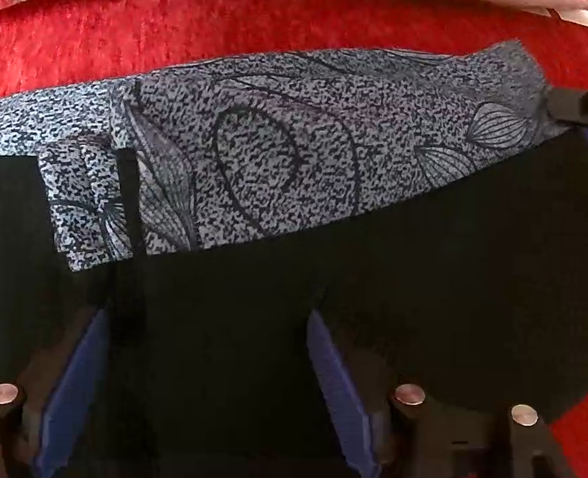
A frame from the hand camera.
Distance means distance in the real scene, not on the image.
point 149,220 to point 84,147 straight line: 3.3 centimeters
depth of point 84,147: 11.6 centimeters
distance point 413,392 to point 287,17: 18.5 centimeters
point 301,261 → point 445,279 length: 5.6 centimeters
